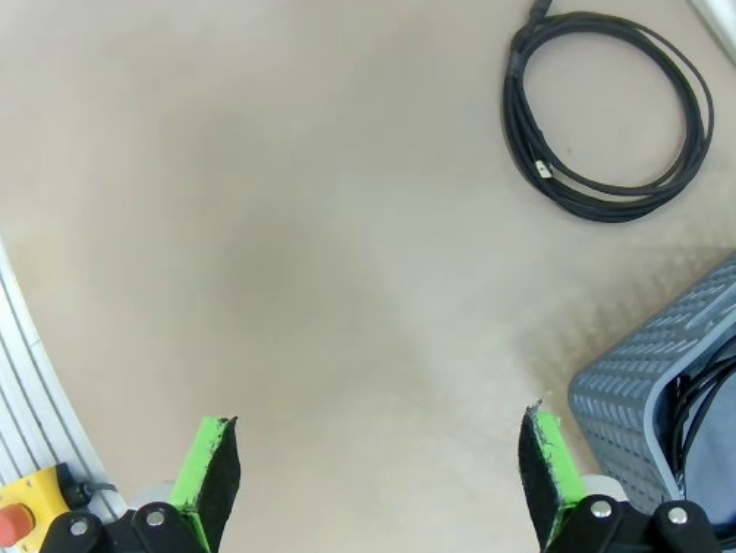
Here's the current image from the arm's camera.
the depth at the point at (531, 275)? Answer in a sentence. The camera is 0.337 m from the point at (531, 275).
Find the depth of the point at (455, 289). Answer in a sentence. Its depth is about 0.336 m.
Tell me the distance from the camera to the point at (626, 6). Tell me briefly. Somewhere near 0.359 m.
